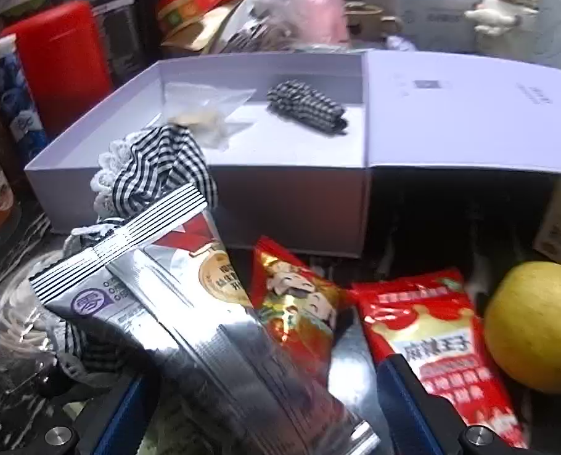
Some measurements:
Tell me how far it is between pixel (438, 450) and the lemon at (548, 326). [cm] Roughly is fine. 8 centimeters
Tell me how far it is between pixel (298, 275) and pixel (25, 130). [cm] Roughly is fine. 27 centimeters
Tell me how far it is between pixel (293, 307) and pixel (227, 286). [cm] Roughly is fine. 5 centimeters
Tell me how far it is between pixel (512, 279) and pixel (329, 172). [cm] Roughly is fine. 10 centimeters
What is the distance between the camera and the lemon at (548, 326) in cm? Roughly is fine. 11 centimeters
Can you tell me whether pixel (227, 286) or pixel (329, 172) is closer to the camera? Pixel (227, 286)
